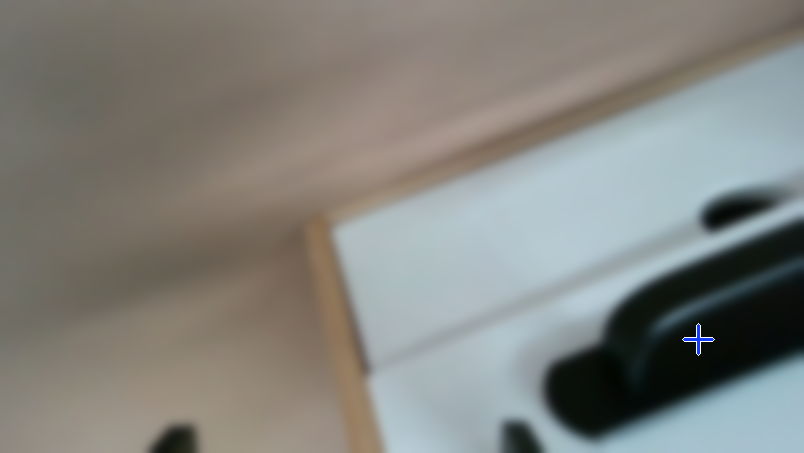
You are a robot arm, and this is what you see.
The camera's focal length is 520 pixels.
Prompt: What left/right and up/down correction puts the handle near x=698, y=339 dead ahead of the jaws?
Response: 10.8cm to the right, then 3.1cm up

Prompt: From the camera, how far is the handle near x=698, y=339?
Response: ~15.9cm

